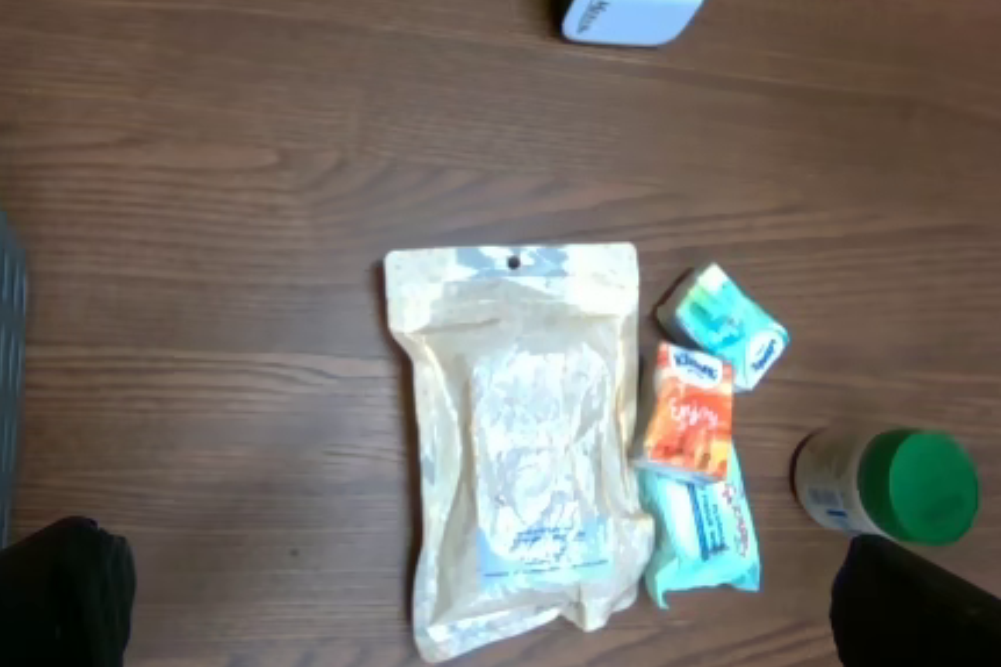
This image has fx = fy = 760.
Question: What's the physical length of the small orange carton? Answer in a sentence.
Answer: I'd guess 7.5 cm.

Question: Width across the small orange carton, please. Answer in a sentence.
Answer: I'd estimate 4.9 cm.

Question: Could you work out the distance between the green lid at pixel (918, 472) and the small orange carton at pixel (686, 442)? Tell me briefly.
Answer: Looks like 13.6 cm.

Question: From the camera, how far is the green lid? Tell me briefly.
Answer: Close to 43.3 cm.

